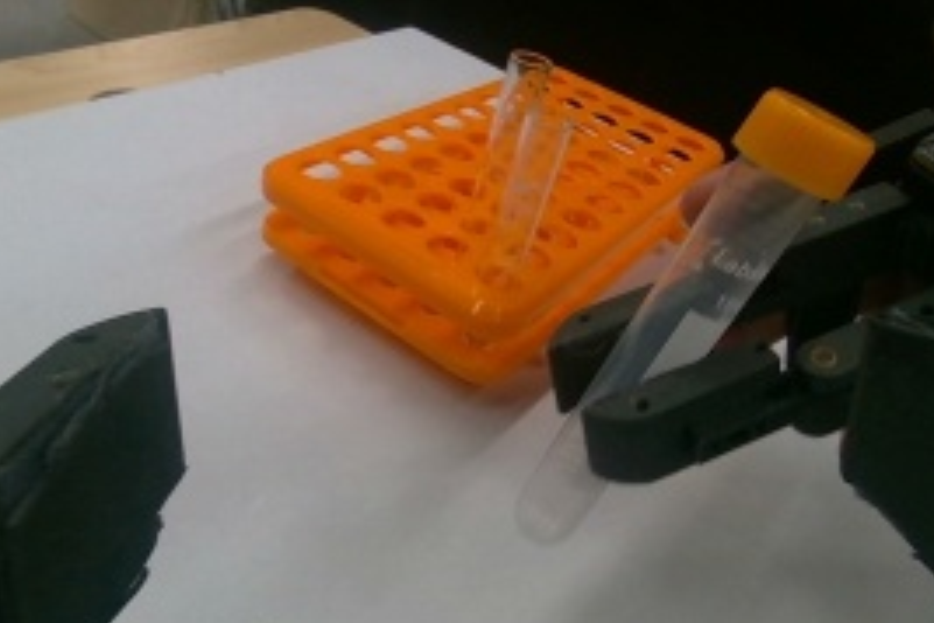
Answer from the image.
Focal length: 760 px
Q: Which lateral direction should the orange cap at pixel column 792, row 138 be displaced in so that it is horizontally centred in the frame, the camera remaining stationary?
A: Left
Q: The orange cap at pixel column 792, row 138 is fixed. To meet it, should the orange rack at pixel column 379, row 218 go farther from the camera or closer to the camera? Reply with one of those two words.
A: Closer
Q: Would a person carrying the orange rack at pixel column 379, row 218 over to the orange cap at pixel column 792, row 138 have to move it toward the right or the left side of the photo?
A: Right
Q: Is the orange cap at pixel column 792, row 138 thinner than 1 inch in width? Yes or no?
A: Yes
